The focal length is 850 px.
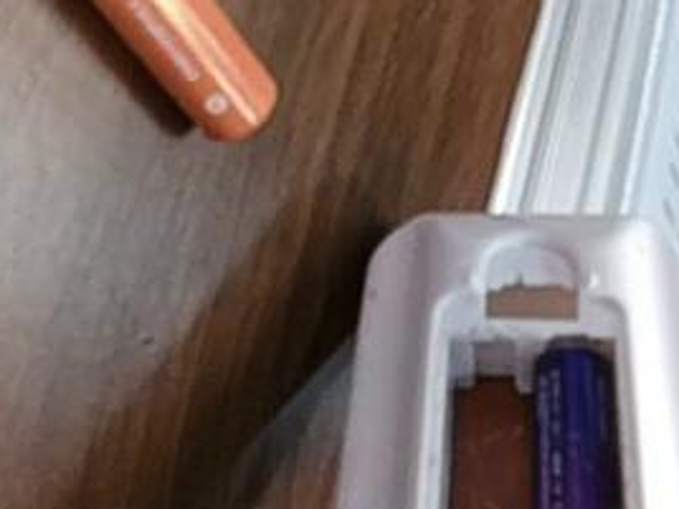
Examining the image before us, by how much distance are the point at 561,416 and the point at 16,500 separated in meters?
0.063

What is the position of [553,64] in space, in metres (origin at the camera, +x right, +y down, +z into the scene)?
(0.047, -0.043, 0.182)

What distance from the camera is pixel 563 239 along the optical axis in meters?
0.115

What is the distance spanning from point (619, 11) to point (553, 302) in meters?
0.131

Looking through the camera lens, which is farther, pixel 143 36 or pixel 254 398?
pixel 254 398

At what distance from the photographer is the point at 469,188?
15.7cm

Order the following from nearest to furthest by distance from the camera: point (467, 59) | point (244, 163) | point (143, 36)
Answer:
point (143, 36) → point (244, 163) → point (467, 59)

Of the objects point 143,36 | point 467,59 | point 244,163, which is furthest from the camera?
point 467,59

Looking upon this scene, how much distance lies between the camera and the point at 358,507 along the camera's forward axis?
96mm

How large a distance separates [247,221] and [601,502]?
0.183 ft

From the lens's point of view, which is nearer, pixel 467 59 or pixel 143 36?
pixel 143 36

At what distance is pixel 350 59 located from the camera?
4.85 inches

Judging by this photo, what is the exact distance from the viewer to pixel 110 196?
9.2 centimetres

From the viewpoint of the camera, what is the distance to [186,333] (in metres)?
0.103

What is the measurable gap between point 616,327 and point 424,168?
0.050m

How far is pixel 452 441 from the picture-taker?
10.2cm

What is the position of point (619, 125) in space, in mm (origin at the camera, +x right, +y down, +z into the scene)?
(74, -35, 217)

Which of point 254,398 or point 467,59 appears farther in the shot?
point 467,59

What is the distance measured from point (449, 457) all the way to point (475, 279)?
0.025 meters

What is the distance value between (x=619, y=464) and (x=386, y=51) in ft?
0.236

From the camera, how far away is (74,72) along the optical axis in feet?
0.281

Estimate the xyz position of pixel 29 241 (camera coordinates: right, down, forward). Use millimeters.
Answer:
(-32, -1, 84)

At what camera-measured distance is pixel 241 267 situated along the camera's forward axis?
110 mm
